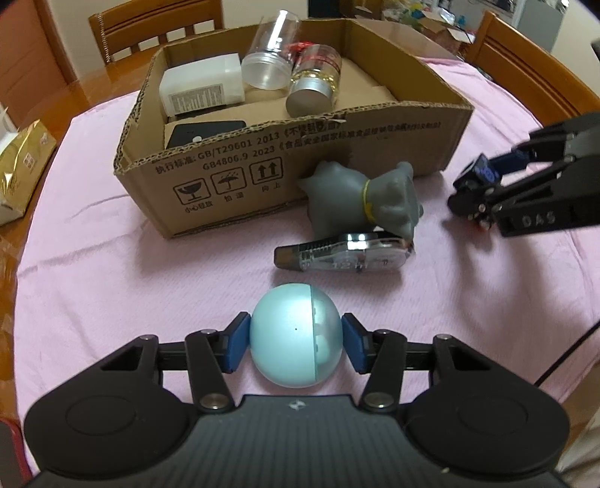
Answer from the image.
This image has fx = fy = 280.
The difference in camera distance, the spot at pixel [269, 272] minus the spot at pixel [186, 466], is 14.8 centimetres.
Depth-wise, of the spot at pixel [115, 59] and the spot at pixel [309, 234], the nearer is the spot at pixel [309, 234].
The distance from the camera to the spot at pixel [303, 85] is 19.6 centimetres.
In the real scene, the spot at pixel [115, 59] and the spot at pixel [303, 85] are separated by 76.6 centimetres, point to point.
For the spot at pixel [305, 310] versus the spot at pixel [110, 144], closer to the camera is the spot at pixel [305, 310].
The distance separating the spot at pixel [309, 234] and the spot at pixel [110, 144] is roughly 26.2 centimetres.
